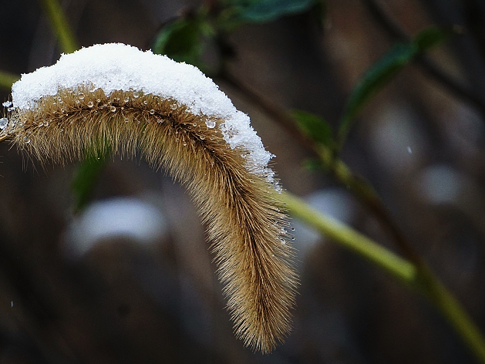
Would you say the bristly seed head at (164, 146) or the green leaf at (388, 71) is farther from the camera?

The green leaf is more distant.

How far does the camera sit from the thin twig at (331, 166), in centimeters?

It's about 20.6 centimeters away.

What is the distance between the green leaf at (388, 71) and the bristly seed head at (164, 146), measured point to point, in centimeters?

Roughly 8.0 centimeters.

